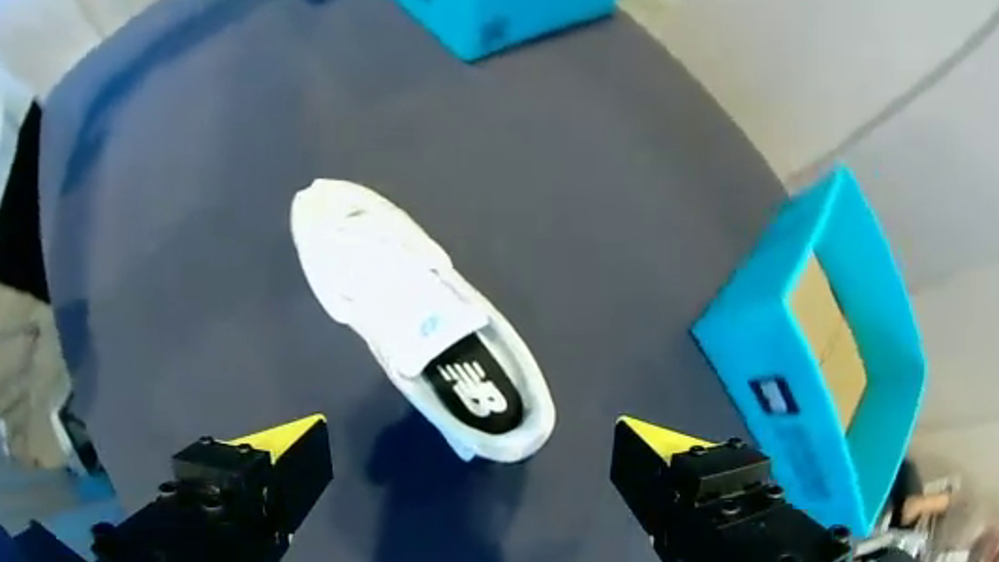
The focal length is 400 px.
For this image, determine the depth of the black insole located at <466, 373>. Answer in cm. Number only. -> 31.3
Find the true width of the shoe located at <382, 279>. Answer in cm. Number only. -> 7.9
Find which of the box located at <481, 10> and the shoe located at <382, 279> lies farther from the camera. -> box
